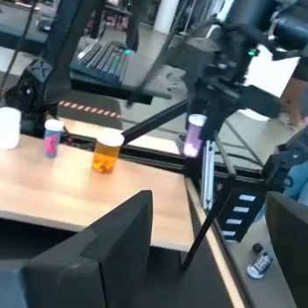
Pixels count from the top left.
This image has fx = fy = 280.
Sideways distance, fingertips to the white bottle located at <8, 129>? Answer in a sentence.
With respect to the gripper tips, the lateral displacement of the white bottle located at <8, 129> is 28.7 cm left.
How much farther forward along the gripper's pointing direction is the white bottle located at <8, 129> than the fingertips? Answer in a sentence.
Measured along the approach axis, the fingertips are short of the white bottle located at <8, 129> by 32.7 cm.
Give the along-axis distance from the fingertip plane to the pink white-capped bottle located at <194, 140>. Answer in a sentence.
Only counting the approach direction, the pink white-capped bottle located at <194, 140> is forward of the fingertip plane by 31.0 cm.
